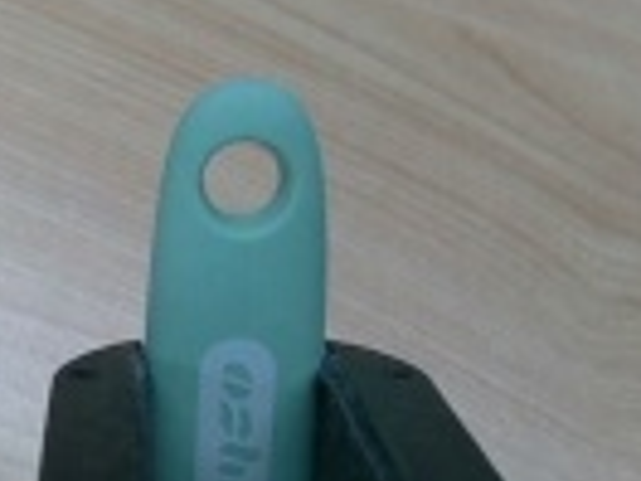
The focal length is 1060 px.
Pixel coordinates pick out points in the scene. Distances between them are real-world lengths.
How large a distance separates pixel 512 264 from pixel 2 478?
120 millimetres

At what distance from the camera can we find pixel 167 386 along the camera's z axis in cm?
9.9

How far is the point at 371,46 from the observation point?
255 mm

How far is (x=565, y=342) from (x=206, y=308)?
15.8 centimetres

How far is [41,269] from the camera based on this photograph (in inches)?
8.82

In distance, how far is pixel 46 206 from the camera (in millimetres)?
229

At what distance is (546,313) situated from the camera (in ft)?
0.791

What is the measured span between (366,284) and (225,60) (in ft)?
0.200

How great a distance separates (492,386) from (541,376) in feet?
0.036

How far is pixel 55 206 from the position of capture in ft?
0.752

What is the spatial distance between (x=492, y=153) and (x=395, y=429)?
16.9cm

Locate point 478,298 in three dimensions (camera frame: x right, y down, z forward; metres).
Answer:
(0.033, 0.013, 0.239)

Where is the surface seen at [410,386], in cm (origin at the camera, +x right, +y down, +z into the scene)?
(0.8, 1.3, 9.8)

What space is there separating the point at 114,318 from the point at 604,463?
0.356 feet

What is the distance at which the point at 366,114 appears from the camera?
24.9cm

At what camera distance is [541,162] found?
0.253 meters

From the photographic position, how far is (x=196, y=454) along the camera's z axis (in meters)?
0.099

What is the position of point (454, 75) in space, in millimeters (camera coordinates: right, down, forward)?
(29, -37, 256)

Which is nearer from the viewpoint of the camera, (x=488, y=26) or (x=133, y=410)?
(x=133, y=410)
